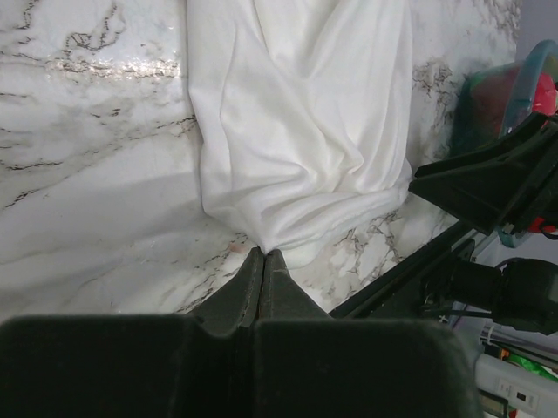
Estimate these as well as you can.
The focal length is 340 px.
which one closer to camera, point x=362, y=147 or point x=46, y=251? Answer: point x=46, y=251
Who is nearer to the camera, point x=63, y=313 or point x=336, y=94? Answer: point x=63, y=313
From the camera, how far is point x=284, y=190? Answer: 20.9 cm
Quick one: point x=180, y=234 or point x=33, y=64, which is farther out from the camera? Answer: point x=180, y=234
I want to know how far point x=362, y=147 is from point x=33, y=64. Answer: 20.9 cm
